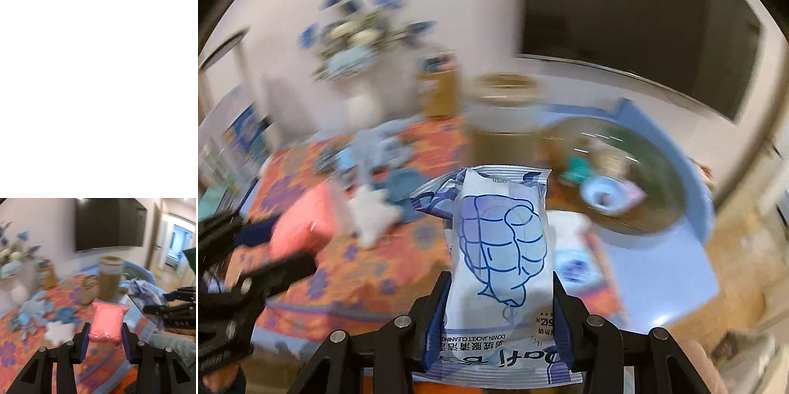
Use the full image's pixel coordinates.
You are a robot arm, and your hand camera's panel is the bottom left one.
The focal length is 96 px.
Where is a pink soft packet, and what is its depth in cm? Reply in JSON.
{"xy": [107, 321], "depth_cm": 11.0}
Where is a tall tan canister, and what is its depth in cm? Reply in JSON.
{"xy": [110, 281], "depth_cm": 25.0}
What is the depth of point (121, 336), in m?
0.10
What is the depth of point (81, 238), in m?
0.41
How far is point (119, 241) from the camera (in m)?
0.65
